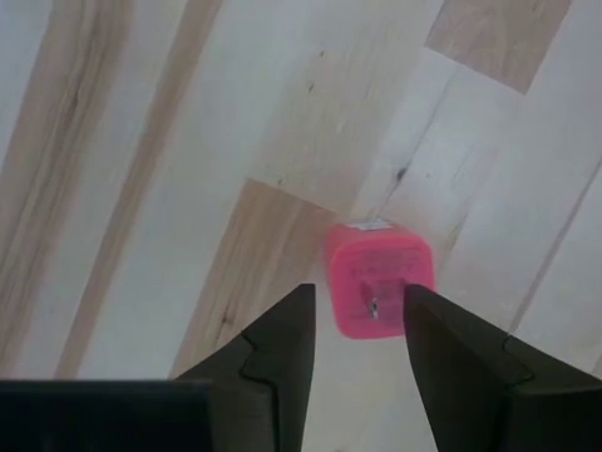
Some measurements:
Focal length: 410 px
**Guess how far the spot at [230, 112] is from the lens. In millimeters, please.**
about 162 millimeters

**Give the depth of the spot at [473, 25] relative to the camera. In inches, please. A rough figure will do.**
about 6 inches

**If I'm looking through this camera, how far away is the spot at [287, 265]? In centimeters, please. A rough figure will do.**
about 17 centimeters

